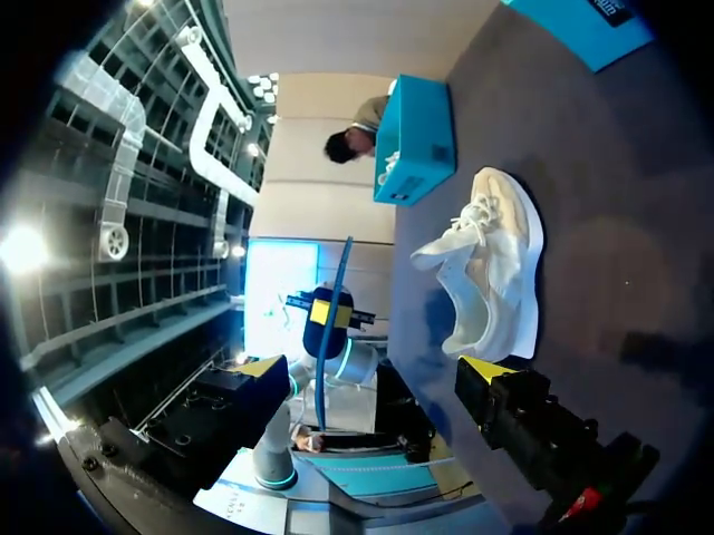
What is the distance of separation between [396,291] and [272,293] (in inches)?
51.44

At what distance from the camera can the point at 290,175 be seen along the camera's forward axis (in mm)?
2196

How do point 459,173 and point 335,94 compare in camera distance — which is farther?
point 335,94

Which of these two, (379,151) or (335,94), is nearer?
(379,151)

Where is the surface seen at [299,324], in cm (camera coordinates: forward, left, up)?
(191.2, 62.6, -43.3)

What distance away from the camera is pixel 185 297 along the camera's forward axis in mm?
5164

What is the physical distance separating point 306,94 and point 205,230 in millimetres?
5558

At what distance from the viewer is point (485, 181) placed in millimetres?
291

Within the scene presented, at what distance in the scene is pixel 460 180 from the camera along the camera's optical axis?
477 mm

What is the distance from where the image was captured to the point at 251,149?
5471mm

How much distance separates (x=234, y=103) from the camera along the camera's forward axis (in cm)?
403.1

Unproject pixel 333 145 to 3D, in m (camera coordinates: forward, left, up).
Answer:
(1.243, 0.238, 0.772)

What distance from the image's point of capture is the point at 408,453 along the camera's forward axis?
205.0 cm

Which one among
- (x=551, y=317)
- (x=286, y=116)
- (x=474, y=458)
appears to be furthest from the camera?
(x=286, y=116)

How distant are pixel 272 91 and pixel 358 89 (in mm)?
4599

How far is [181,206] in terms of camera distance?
13.860ft

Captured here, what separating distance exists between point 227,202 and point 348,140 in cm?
629.7

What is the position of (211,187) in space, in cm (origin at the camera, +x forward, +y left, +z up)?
(502.3, 443.1, 237.9)

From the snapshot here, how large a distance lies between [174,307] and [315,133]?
585.0 centimetres

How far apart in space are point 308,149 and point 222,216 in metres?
4.832

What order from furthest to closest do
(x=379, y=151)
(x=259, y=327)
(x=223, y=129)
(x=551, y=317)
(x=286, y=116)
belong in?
(x=223, y=129), (x=286, y=116), (x=259, y=327), (x=379, y=151), (x=551, y=317)

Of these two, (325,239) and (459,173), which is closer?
(459,173)

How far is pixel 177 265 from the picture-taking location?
4.603 m
